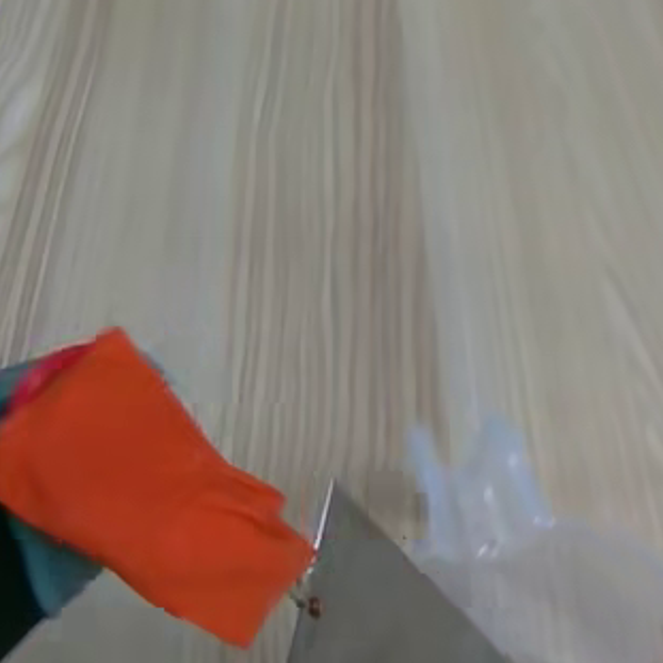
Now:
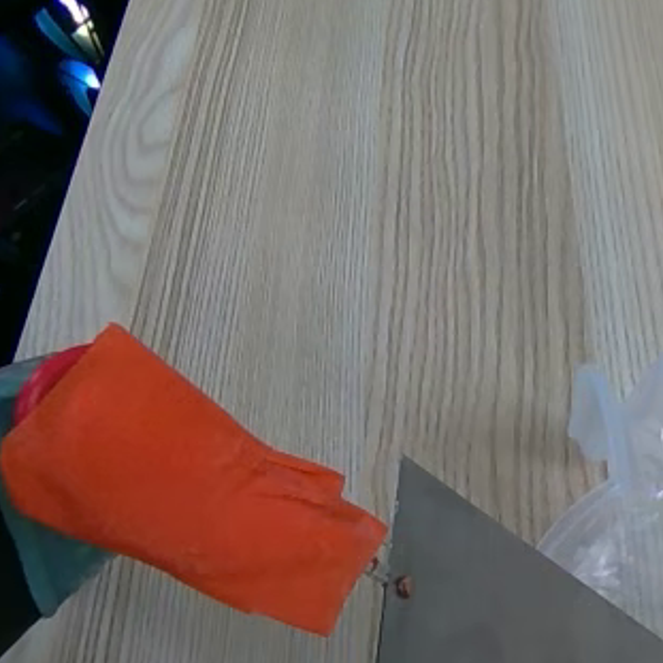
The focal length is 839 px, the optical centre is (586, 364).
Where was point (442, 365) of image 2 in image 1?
[294, 422]
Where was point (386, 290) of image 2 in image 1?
[238, 349]
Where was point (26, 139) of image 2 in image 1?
out of view
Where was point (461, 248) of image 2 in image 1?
[315, 304]
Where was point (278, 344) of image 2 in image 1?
hidden
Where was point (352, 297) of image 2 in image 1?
[203, 357]
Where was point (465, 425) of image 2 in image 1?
[317, 481]
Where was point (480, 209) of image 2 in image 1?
[334, 265]
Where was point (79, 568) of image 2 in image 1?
on the gripper
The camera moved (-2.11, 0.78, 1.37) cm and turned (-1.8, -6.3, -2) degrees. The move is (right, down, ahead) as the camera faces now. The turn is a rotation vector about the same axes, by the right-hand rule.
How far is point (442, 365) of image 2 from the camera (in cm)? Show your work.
Same point in image 1: (294, 422)
Lens distortion: small
With the camera's turn undone = (294, 422) rotated by (1.8, 6.3, 2) degrees = (393, 386)
Shift in x = 393 - 442 = -49 px
Pixels from centre = 393 - 586 = -193 px
Depth = (focal length * move right - pixels from centre * move ahead) / shift = (839 * (-2.11) - (-193) * 1.37) / (-49) = (-1770.29 - (-264.41)) / (-49) = -1505.88 / (-49) = 30.7 cm
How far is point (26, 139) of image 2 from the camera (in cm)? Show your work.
Same point in image 1: out of view, so can't triangulate
Estimated depth ~ 96.6 cm
